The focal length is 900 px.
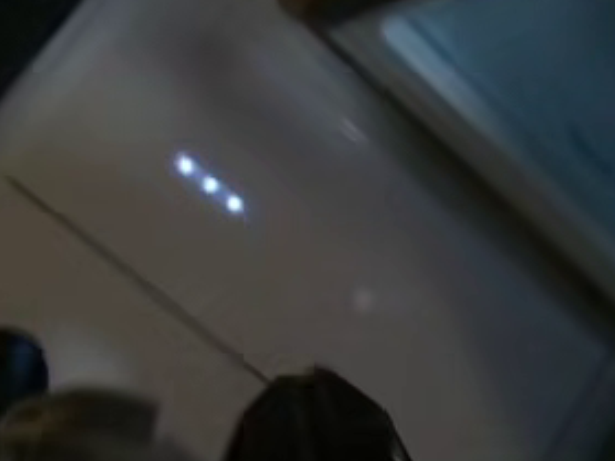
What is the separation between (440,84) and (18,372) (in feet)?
1.236

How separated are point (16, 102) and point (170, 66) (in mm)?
117

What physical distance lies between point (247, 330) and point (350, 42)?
238 millimetres

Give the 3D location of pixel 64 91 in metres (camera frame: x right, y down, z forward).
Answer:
(-0.170, -0.097, 0.632)

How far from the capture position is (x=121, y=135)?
650 mm

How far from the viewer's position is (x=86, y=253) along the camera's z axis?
25.10 inches

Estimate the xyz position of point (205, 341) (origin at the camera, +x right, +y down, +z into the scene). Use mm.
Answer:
(-77, 84, 676)

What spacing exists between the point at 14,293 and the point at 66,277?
0.038 m

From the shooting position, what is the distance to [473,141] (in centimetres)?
75.3

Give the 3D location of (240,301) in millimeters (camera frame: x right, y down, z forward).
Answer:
(-52, 55, 691)

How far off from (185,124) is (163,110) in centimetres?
1.9

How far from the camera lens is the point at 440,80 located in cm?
70.2

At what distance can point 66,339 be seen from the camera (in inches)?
24.76

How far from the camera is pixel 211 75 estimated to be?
68.6 cm

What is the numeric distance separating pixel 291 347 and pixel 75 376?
0.566 ft

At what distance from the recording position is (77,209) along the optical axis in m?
0.634

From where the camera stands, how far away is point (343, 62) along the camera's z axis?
0.741 m

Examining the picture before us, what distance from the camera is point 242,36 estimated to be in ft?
2.299
